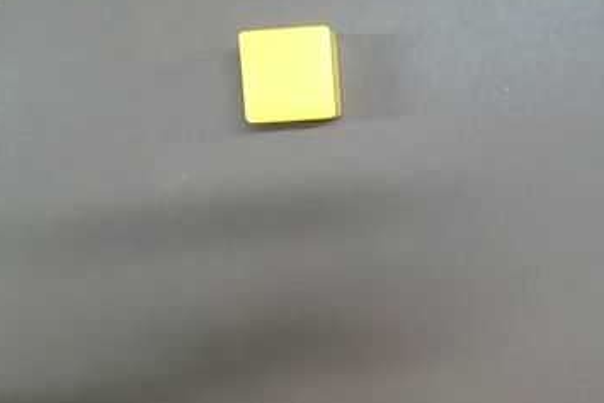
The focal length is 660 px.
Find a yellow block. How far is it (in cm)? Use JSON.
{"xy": [288, 63], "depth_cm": 36.6}
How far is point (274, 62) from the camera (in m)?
0.366
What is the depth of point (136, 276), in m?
0.425
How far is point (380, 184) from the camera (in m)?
0.410
